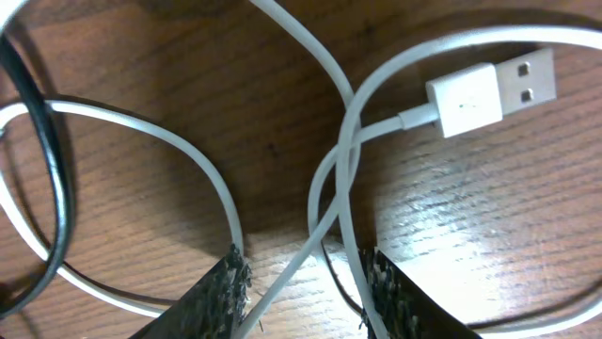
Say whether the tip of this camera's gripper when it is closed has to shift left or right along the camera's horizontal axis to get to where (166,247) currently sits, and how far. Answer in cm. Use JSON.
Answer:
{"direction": "left", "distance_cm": 4.4}

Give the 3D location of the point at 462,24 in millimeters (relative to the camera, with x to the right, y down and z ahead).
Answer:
(37, -32, 68)

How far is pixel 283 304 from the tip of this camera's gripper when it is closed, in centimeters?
1.7

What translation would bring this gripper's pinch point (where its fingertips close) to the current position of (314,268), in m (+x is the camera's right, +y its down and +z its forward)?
(0.005, -0.002, 0.004)

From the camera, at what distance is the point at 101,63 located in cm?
8.0

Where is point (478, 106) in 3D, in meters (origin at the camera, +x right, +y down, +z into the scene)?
(0.042, -0.014, 0.071)

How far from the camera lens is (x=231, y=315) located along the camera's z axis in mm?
85

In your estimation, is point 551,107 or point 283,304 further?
point 283,304

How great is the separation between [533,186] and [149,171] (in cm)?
10.8

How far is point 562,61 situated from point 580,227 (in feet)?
0.15

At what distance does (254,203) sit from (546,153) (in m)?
0.08

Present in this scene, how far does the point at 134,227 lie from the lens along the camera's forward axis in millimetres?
100

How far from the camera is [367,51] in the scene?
72 mm

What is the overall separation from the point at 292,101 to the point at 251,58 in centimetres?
1.4

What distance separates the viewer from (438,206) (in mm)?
85

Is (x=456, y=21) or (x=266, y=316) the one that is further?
(x=266, y=316)

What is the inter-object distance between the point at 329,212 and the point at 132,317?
0.09 meters

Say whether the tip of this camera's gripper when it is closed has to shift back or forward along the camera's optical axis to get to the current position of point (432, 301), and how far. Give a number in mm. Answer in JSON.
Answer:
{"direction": "back", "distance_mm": 32}

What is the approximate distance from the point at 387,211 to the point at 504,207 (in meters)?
0.03

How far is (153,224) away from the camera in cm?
9.9

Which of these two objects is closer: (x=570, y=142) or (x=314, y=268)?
(x=570, y=142)

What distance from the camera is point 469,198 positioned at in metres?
0.08

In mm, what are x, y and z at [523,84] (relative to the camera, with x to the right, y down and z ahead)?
(53, -20, 71)

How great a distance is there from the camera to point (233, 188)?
0.296ft

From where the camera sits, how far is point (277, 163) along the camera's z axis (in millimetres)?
86
